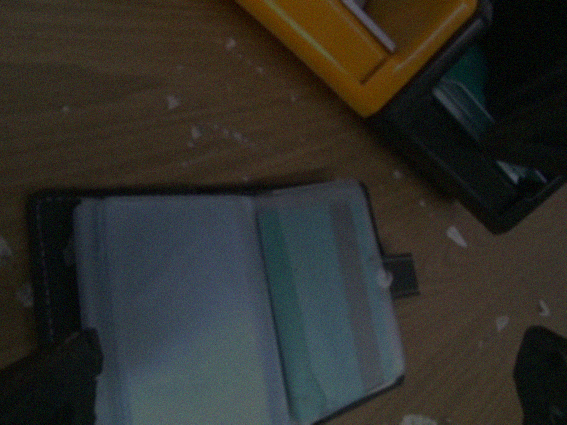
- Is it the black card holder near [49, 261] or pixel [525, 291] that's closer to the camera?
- Weighing the black card holder near [49, 261] against pixel [525, 291] for camera distance, the nearer is the black card holder near [49, 261].
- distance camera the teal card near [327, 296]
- As far as I can tell, the teal card near [327, 296] is 7.6 inches from the camera.
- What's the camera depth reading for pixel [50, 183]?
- The camera is separated from pixel [50, 183] by 5.8 inches.
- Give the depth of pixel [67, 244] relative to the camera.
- Pixel [67, 244] sits 5.7 inches from the camera.
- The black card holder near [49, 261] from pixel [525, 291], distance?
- Taking depth into account, the black card holder near [49, 261] and pixel [525, 291] are 12.5 inches apart.
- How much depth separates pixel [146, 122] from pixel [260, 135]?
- Pixel [260, 135] is more remote from the camera than pixel [146, 122] by 1.3 inches.
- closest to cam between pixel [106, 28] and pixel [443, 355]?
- Measured from the camera, the closer of pixel [106, 28] and pixel [443, 355] is pixel [106, 28].
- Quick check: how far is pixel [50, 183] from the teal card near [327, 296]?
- The direct distance between pixel [50, 183] and the teal card near [327, 296] works out to 4.5 inches.
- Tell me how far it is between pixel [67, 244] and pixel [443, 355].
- The actual distance between pixel [67, 244] and pixel [443, 355] is close to 8.1 inches.
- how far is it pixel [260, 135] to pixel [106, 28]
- A straight line from pixel [260, 135] to pixel [106, 28] would be 3.0 inches long.
